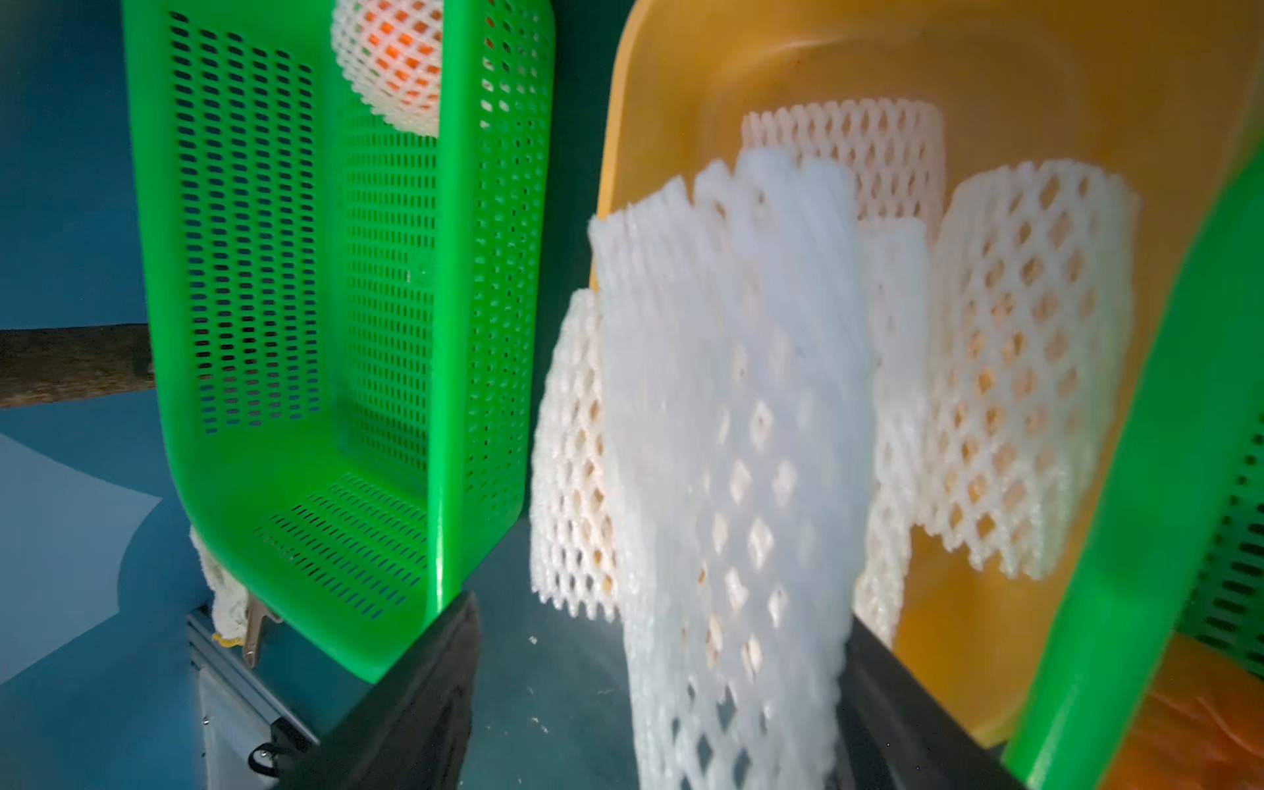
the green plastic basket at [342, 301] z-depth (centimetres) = 34.0
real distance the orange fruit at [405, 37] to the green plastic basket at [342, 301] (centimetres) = 21.1
